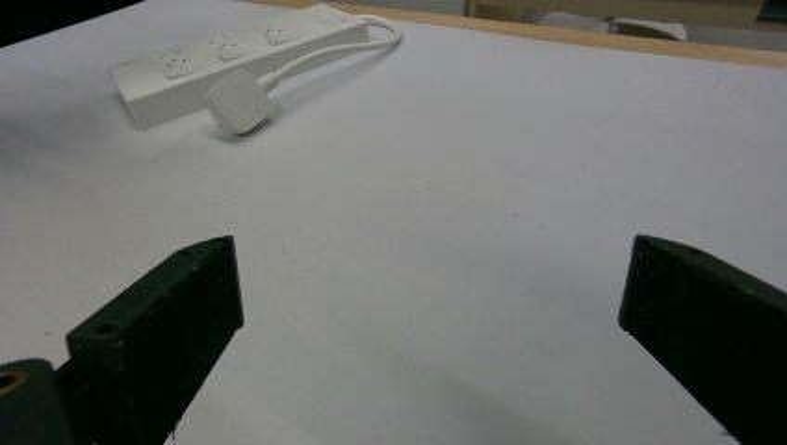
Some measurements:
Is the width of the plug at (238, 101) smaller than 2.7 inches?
yes
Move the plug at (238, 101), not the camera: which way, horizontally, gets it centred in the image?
right
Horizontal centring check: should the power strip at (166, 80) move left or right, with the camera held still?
right
